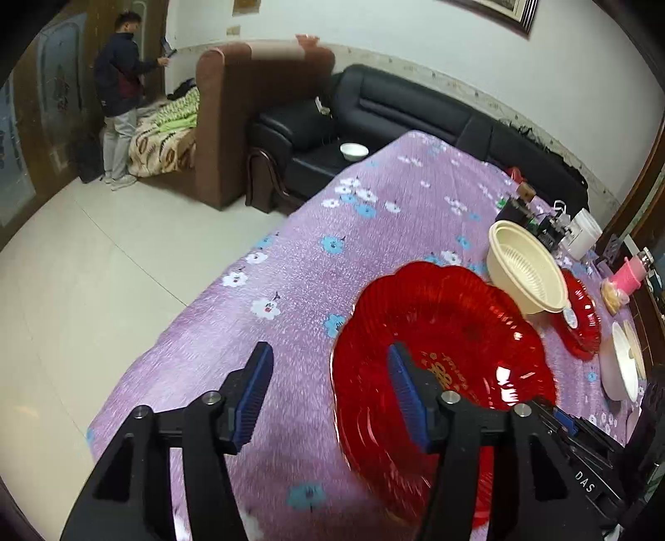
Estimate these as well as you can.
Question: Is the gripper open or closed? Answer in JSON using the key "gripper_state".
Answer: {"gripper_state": "open"}

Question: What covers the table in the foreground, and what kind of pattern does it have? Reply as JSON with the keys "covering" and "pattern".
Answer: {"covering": "purple tablecloth", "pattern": "floral"}

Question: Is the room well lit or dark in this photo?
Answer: The room is well lit, with some shine reflecting off the floor and glossy objects.

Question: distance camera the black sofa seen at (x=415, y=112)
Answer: I'd say 118.1 cm.

